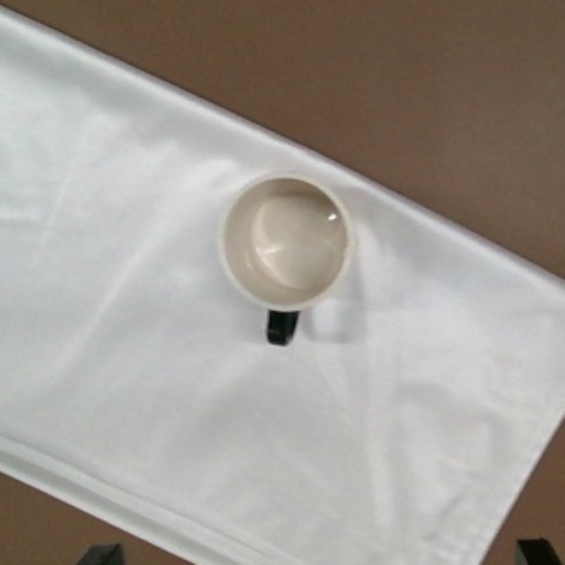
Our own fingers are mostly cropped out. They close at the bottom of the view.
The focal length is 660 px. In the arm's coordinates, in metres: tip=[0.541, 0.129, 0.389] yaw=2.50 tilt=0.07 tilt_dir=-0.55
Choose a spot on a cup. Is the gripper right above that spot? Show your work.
Cup: pixel (287, 231)
Where the gripper would land: (380, 324)
Offset right in the image: about -0.075 m
Offset up in the image: about 0.077 m
Image right, in the arm's axes = (cos(yaw), sin(yaw)) = (cos(2.50), sin(2.50)) = (-0.801, 0.598)
Image up, in the arm's axes = (-sin(yaw), cos(yaw)) = (-0.598, -0.801)
Move = offset right * image right + offset up * image up = -0.075 * (-0.801, 0.598) + 0.077 * (-0.598, -0.801) = (0.014, -0.107) m
New position = tip + move = (0.541, 0.129) + (0.014, -0.107) = (0.555, 0.022) m
Distance to move = sqrt(0.014^2 + (-0.107)^2) = 0.108 m
Lined up (within 0.02 m)? 0.108 >= 0.02, so no
